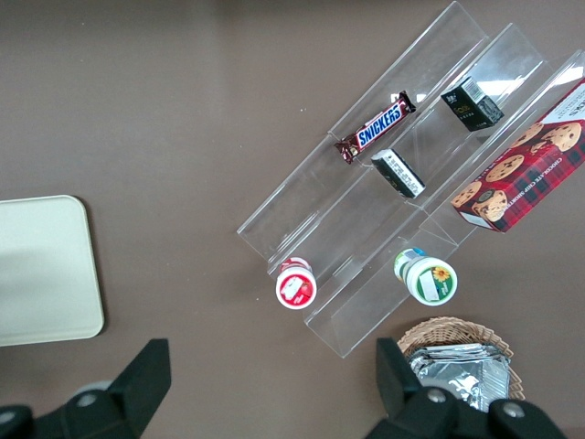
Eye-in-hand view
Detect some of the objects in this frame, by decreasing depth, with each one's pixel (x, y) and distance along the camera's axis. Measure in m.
round wicker basket: [437, 331], 0.628 m
clear acrylic tray: [351, 226], 0.618 m
chocolate candy bar: [353, 144], 0.523 m
small black box: [475, 109], 0.459 m
chocolate candy bar: [388, 163], 0.448 m
white red-lidded container: [296, 287], 0.430 m
white green-labeled container: [431, 281], 0.378 m

